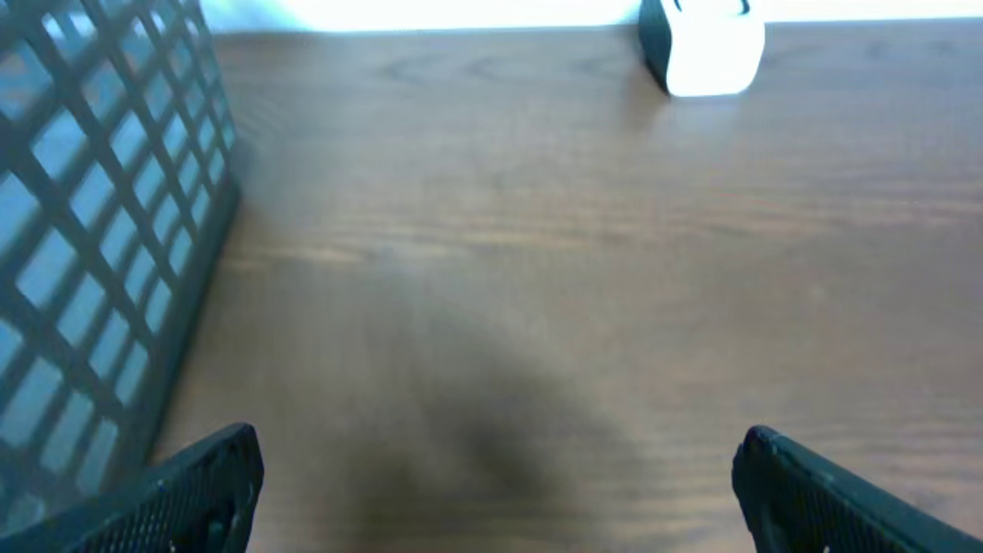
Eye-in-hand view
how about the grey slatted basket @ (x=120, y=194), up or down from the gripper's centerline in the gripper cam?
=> Up.
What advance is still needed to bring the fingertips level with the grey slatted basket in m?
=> 0.134 m.
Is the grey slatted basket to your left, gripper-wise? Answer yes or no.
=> Yes.
